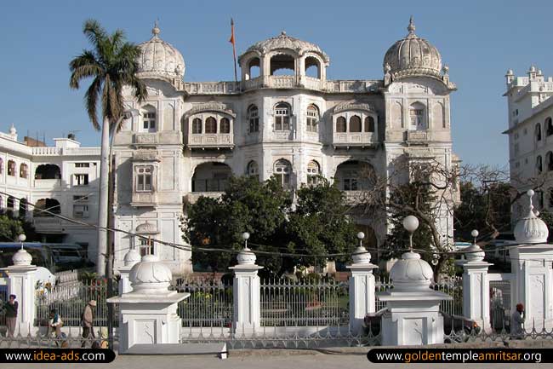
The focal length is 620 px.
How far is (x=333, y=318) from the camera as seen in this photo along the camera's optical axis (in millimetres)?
16062

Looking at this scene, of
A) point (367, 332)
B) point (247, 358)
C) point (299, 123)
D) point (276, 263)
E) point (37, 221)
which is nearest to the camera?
point (247, 358)

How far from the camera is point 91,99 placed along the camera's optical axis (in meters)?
24.8

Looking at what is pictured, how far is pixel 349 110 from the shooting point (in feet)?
115

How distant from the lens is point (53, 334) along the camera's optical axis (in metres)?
14.9

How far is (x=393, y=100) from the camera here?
113ft

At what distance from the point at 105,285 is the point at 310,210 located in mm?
11455

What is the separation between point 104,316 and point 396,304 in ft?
33.8

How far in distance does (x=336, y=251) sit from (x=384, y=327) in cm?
1578

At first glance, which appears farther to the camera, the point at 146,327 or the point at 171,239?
the point at 171,239

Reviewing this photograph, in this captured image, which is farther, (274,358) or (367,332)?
(367,332)

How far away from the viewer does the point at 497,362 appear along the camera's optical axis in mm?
8062

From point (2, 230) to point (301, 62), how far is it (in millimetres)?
20064

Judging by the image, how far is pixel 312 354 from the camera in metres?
8.74

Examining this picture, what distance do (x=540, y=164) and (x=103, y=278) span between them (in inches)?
1318

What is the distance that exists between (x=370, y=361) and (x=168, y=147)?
27.9m

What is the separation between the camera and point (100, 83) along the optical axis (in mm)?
24859

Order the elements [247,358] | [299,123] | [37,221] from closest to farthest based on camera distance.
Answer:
[247,358], [299,123], [37,221]

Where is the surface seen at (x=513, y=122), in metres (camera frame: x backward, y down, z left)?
(-50.94, -5.08, -19.38)

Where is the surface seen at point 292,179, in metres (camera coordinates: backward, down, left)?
(-34.31, -0.28, -0.87)

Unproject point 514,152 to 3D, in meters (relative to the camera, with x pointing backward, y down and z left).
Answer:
(-51.25, -2.66, -19.57)

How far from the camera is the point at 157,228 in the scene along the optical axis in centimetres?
3453

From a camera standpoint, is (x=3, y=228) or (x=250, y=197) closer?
(x=250, y=197)
